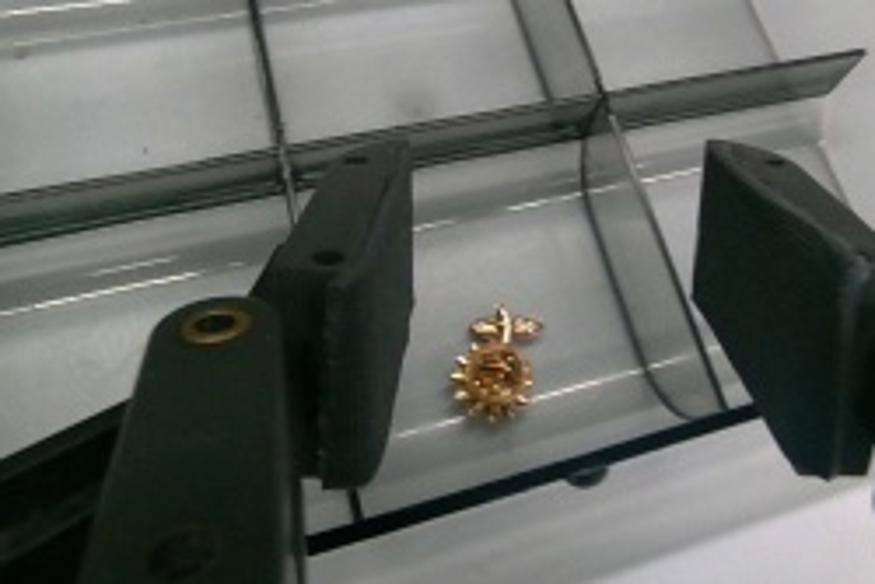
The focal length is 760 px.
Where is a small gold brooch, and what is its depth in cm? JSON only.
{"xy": [498, 365], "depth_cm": 13.8}
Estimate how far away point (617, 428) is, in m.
0.141
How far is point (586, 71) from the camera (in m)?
0.146
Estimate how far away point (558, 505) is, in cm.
13.5
